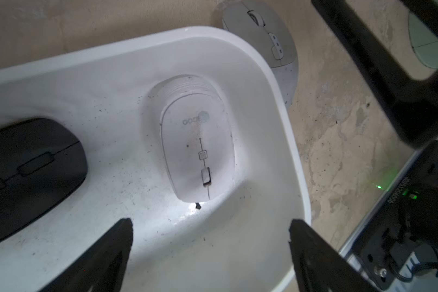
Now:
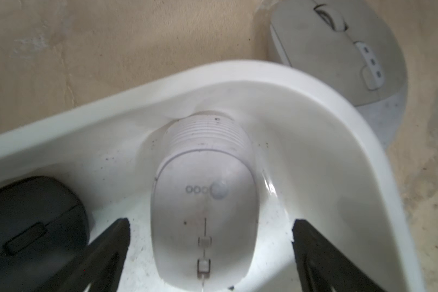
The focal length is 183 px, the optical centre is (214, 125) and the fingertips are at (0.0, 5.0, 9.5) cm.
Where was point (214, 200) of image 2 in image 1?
[202, 124]
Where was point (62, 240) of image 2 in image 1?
[68, 168]
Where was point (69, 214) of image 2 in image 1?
[72, 148]
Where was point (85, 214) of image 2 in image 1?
[84, 153]
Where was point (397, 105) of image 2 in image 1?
[291, 71]
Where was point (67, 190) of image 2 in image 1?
[69, 131]
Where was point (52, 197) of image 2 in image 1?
[57, 134]
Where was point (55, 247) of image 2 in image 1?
[62, 172]
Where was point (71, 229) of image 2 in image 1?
[74, 160]
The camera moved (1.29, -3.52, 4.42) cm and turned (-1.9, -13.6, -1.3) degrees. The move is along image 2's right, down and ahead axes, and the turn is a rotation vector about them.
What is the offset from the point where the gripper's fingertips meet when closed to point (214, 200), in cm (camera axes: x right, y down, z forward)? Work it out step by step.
Same point in image 1: (202, 124)
Lens distortion: small
Without the rotation = (202, 124) rotated by (1.9, 13.6, 1.3) degrees = (246, 118)
Disparity in y = 118 - 200 = -82 px
Pixels from centre = 118 - 125 = -7 px
Depth = (focal length · move down - pixels from centre · move ahead) / disparity = (183 · (-3.52) - (-7) · 4.42) / (-82) = (-644.16 - (-30.94)) / (-82) = -613.22 / (-82) = 7.5 cm
Right of the camera ≈ 0.0 cm
Down from the camera ≈ 2.9 cm
Offset = (right, down, depth) - fingertips = (0.0, 2.9, 7.5) - (0.0, 5.0, 9.5) = (0.0, -2.1, -2.0) cm
Between the fingers? no
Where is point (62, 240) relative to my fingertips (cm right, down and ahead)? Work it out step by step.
Same point in image 1: (68, 168)
Lens distortion: small
Without the rotation = (68, 168) rotated by (1.9, 13.6, 1.3) degrees = (129, 154)
Disparity in y = 154 - 240 = -86 px
Pixels from centre = 154 - 125 = 29 px
Depth = (focal length · move down - pixels from centre · move ahead) / disparity = (183 · (-3.52) - 29 · 4.42) / (-86) = (-644.16 - 128.18) / (-86) = -772.34 / (-86) = 9.0 cm
Right of the camera ≈ -7.5 cm
Down from the camera ≈ 5.3 cm
Offset = (right, down, depth) - fingertips = (-7.5, 5.3, 9.0) - (0.0, 5.0, 9.5) = (-7.5, 0.3, -0.5) cm
Between the fingers? no
